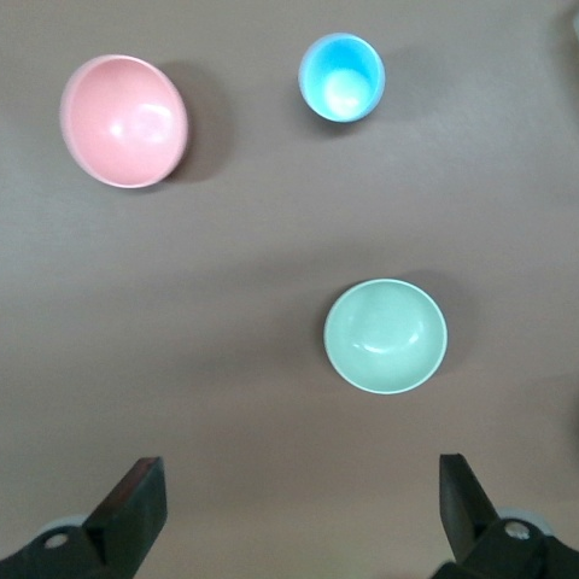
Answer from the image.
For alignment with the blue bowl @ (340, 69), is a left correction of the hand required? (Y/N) N
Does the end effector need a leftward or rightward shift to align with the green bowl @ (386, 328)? right
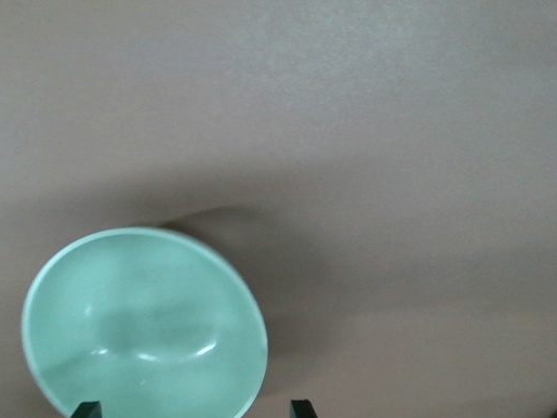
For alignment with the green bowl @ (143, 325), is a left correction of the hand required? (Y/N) Y
